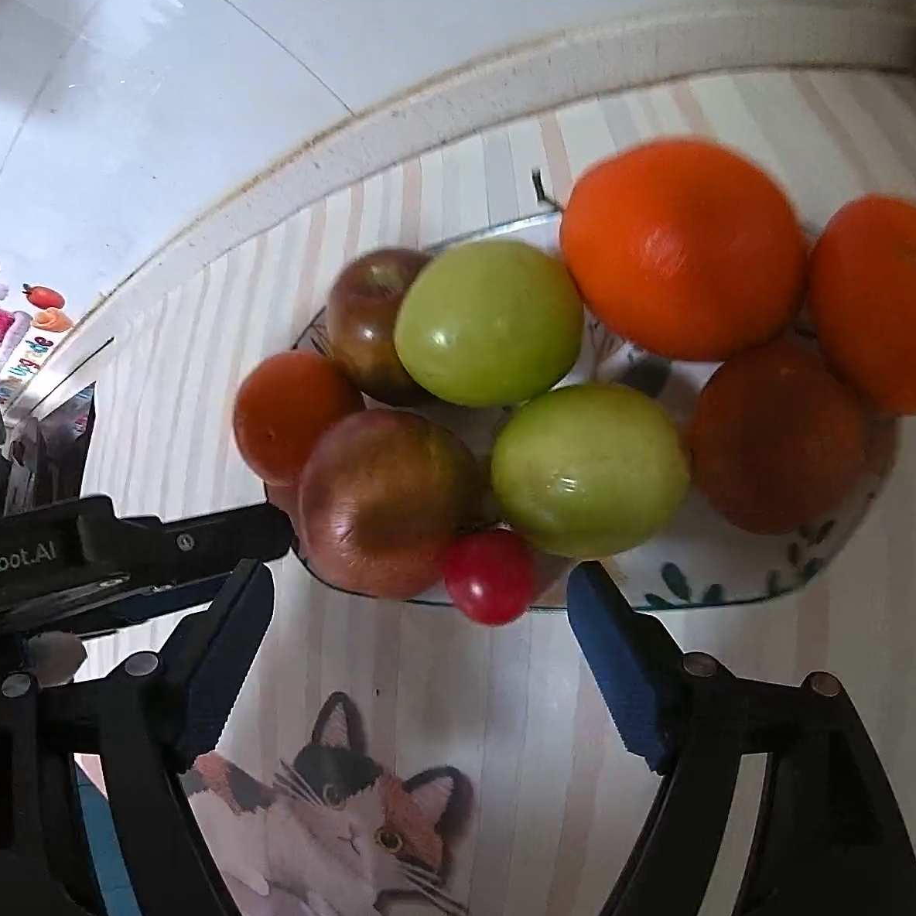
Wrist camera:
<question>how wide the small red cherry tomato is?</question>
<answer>Close to 2.8 cm.</answer>
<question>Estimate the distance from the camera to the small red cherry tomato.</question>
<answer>It's about 13.4 cm away.</answer>
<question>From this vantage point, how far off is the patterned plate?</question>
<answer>That's 11.6 cm.</answer>
